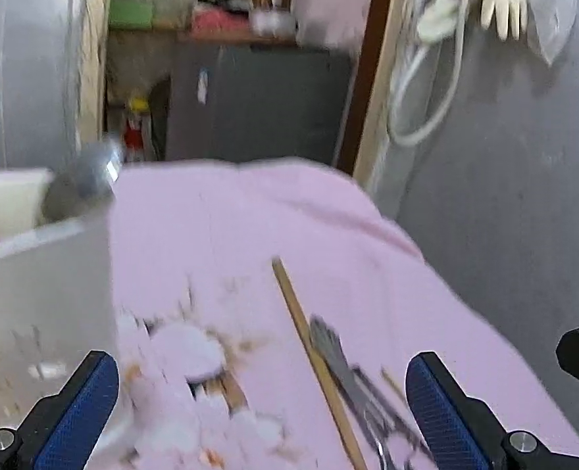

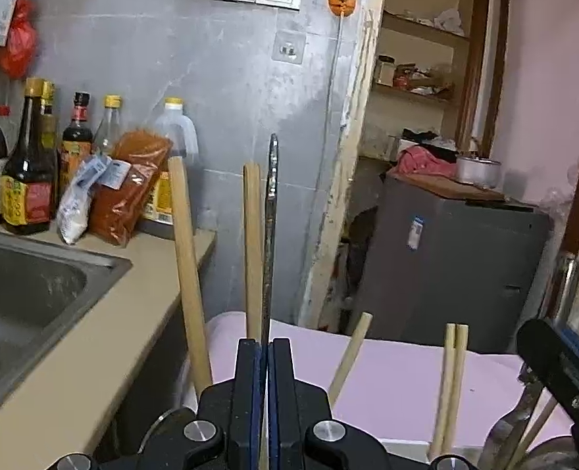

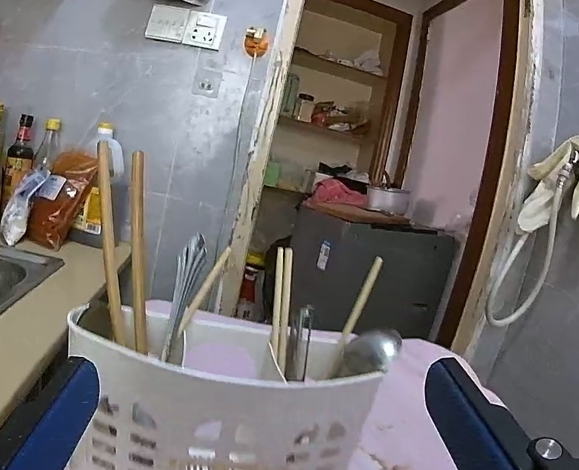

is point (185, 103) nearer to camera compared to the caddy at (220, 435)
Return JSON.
{"answer": false}

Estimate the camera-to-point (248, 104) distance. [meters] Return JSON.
{"answer_m": 0.851}

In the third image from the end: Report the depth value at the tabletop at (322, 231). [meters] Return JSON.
{"answer_m": 0.390}

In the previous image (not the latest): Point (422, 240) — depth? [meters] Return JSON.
{"answer_m": 1.223}

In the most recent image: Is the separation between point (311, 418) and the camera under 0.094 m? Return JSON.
{"answer": false}

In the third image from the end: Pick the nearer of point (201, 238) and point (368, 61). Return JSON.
{"answer": "point (201, 238)"}

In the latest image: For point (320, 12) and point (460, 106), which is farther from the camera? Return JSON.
{"answer": "point (320, 12)"}

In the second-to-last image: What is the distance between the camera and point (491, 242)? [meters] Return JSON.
{"answer_m": 1.196}

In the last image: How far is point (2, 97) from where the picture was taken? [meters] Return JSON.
{"answer_m": 0.726}

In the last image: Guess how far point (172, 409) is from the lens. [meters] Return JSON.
{"answer_m": 0.177}

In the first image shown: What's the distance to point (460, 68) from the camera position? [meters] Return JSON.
{"answer_m": 0.880}

